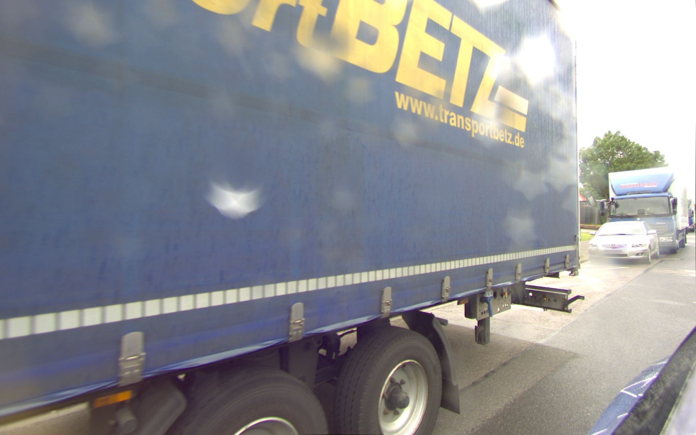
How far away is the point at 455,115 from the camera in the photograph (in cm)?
237

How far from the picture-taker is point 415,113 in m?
1.88

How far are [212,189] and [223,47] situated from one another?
47cm

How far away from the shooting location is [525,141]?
3089 mm

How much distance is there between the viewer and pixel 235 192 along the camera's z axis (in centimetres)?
122

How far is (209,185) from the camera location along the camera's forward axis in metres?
1.31

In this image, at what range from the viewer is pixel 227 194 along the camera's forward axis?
1319 millimetres

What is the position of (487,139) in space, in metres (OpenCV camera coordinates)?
(1.07, -0.53, 2.68)

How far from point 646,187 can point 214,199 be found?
20169mm

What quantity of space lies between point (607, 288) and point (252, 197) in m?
8.90

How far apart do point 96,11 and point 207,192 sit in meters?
0.62

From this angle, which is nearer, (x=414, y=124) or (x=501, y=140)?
(x=414, y=124)

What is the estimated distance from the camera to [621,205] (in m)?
17.3

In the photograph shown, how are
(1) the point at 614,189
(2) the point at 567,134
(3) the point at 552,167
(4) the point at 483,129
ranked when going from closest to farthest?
(4) the point at 483,129
(3) the point at 552,167
(2) the point at 567,134
(1) the point at 614,189

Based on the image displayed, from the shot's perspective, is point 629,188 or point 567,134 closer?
point 567,134

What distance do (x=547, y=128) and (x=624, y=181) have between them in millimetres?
17296

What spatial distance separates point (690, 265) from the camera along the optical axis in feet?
37.1

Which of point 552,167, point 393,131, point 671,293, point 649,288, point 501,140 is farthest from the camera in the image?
point 649,288

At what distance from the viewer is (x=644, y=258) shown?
466 inches

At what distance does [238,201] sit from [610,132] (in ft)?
166

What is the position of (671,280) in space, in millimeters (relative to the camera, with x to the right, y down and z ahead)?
(7790, 1534, 8540)

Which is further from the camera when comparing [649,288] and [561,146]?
[649,288]

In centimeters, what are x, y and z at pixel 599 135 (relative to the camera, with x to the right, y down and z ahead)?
(2974, -870, 4174)
